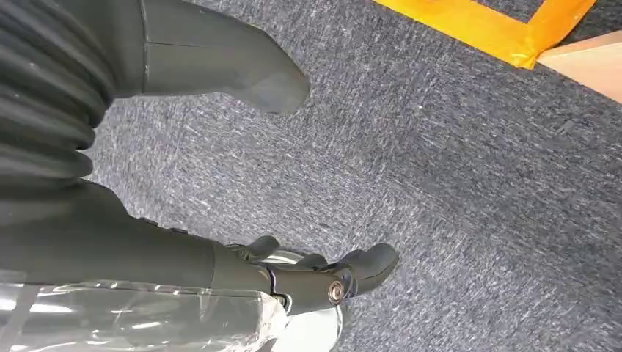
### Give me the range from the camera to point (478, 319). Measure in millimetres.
688 millimetres

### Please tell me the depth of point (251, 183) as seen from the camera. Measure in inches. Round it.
31 inches

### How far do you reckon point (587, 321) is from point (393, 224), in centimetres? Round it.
41 centimetres

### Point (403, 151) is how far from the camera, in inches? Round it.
25 inches

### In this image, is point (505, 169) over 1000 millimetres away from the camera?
no

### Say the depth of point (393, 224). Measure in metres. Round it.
0.69 metres

